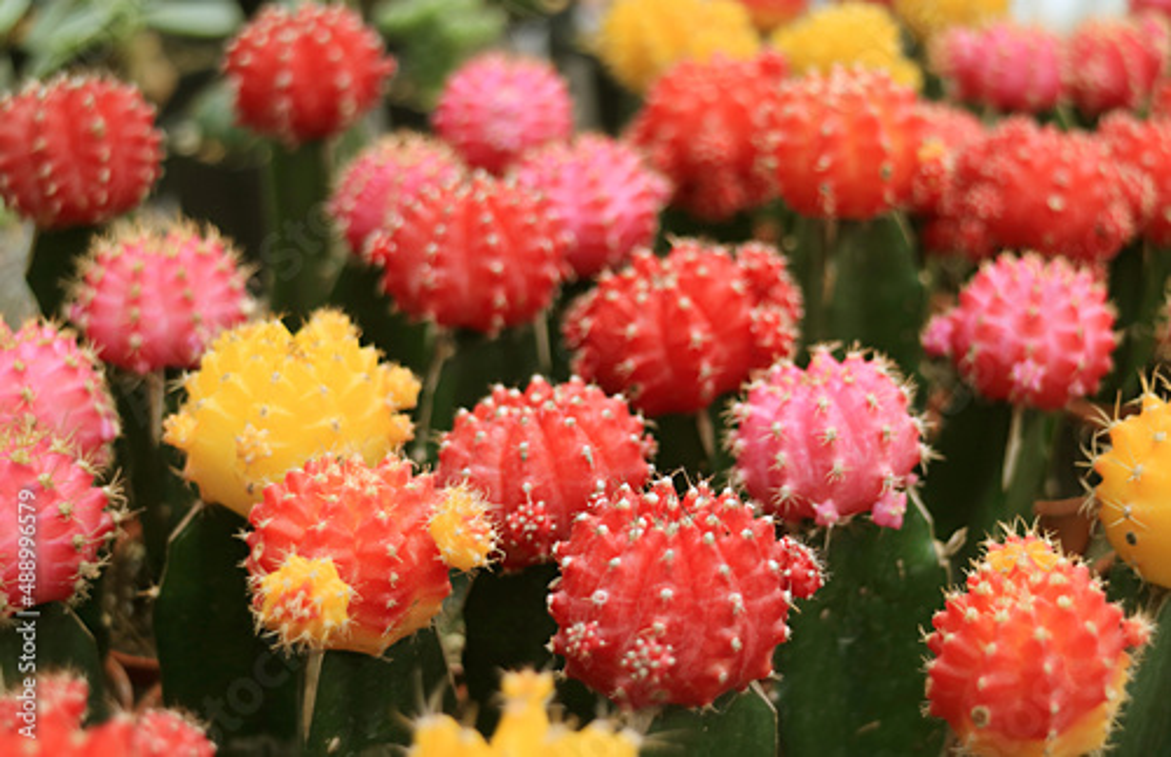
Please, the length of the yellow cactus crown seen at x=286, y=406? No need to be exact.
It's about 43 mm long.
